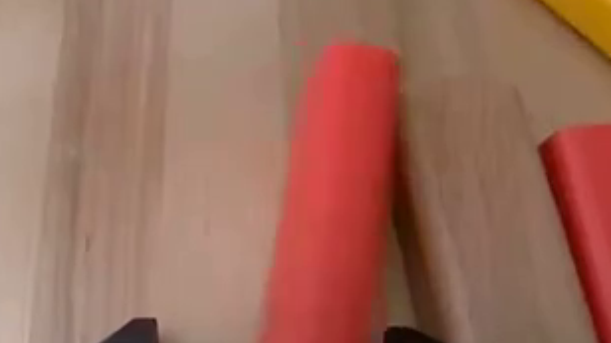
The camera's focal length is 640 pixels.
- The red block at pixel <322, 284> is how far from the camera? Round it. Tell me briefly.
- About 10 cm from the camera.
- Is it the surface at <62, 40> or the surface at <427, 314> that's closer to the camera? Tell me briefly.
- The closer one is the surface at <427, 314>.
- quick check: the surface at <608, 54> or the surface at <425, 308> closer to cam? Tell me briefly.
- The surface at <425, 308> is in front.
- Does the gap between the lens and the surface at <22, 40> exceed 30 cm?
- no
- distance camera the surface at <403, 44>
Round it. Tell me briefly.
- It's about 15 cm away.
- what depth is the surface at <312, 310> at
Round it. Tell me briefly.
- About 10 cm.
